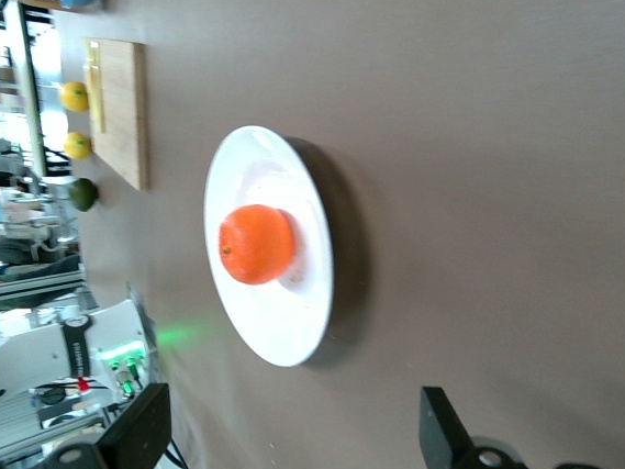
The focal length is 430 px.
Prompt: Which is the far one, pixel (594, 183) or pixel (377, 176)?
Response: Pixel (377, 176).

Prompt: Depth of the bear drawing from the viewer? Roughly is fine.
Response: No bear drawing in view.

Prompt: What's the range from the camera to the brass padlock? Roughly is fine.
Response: Not in the image.

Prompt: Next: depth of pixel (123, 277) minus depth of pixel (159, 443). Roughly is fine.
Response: 34in.

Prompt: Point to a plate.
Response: (269, 305)

